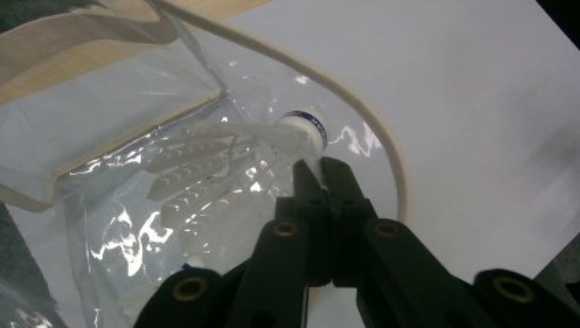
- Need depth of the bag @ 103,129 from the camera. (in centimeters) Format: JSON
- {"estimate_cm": 33.0}
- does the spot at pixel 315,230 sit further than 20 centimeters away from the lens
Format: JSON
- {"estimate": false}
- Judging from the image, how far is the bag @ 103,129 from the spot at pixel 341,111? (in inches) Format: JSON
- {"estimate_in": 11.2}
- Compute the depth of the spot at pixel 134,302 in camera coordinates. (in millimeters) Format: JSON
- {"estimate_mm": 292}
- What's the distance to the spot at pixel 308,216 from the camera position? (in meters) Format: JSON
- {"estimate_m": 0.083}
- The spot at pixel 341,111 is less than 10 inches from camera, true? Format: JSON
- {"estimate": false}
